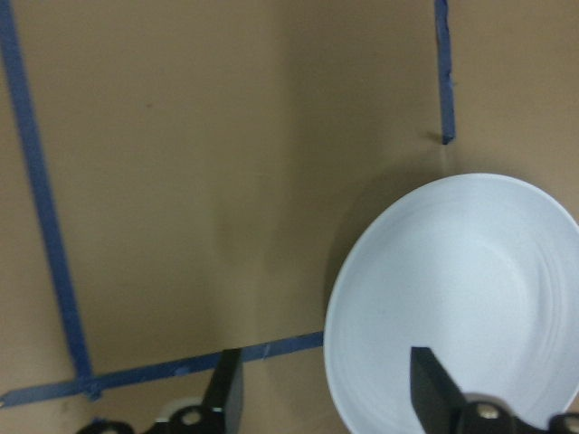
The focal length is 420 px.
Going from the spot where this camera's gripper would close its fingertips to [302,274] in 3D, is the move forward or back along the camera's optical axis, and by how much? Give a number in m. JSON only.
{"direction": "forward", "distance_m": 0.104}

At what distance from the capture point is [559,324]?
0.973 feet

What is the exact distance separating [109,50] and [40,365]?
17.9 centimetres

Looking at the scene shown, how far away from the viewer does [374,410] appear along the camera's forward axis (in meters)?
0.274

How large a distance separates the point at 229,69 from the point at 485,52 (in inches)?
6.60

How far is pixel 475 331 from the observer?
29.4 cm

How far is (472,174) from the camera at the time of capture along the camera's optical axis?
0.253 m

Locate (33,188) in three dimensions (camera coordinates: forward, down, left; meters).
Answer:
(0.224, -0.016, 0.138)

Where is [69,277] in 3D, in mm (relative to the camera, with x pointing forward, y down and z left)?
(233, 33, 124)

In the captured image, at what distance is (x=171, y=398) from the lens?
0.837 feet

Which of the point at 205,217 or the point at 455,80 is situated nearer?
the point at 205,217

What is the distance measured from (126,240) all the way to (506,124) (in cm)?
25.5

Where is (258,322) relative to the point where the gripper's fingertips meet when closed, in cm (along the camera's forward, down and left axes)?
(10.1, 0.7, 3.3)

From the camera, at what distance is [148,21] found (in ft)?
0.742

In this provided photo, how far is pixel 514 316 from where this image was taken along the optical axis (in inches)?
11.82

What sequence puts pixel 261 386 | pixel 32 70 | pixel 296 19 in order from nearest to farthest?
1. pixel 32 70
2. pixel 296 19
3. pixel 261 386

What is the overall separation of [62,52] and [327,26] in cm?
14.6

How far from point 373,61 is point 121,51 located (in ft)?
0.476

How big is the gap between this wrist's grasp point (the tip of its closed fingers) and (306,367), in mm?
119

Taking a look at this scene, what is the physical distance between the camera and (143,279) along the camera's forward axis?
24.3cm

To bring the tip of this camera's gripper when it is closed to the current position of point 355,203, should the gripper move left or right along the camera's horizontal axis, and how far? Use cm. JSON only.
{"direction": "right", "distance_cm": 2.8}

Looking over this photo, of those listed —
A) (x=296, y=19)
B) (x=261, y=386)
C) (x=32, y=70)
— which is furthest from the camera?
(x=261, y=386)

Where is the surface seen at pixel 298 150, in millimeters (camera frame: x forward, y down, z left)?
(254, -41, -4)

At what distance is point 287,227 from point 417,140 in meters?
0.102

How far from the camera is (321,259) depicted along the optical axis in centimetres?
26.6

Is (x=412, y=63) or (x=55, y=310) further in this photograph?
(x=412, y=63)

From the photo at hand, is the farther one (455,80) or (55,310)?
(455,80)
